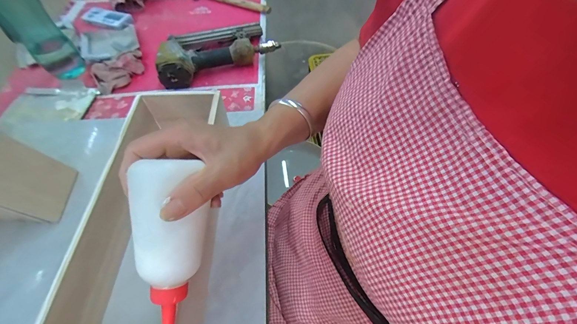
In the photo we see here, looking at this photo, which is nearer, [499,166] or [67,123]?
[499,166]

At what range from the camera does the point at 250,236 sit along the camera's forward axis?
0.375m

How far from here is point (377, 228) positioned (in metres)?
0.178

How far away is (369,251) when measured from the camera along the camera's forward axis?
18.4 cm

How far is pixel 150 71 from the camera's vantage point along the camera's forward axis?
1.948 ft

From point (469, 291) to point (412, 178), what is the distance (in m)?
0.066

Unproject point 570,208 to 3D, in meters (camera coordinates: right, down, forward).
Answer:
(0.114, 0.019, 0.112)

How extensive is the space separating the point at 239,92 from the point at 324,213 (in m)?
0.316

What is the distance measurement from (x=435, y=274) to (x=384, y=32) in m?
0.183

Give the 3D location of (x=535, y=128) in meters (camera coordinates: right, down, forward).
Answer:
(0.111, -0.015, 0.124)

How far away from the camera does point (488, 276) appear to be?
5.12 inches

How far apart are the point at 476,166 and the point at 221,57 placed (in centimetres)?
54.1

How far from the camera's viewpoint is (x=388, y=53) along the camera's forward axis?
207mm

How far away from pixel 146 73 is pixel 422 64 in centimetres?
58.0

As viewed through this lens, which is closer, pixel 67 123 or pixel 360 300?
pixel 360 300

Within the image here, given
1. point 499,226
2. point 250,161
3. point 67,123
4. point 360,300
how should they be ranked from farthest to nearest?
point 67,123
point 360,300
point 250,161
point 499,226

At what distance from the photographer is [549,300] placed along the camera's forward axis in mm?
115

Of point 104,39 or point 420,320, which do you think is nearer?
point 420,320

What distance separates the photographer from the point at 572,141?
0.374 ft

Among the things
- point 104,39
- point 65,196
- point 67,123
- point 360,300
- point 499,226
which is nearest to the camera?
point 499,226

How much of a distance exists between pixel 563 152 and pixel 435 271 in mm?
79

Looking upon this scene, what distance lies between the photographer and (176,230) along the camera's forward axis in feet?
0.704

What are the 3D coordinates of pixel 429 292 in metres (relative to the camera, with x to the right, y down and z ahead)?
(0.078, 0.072, 0.152)
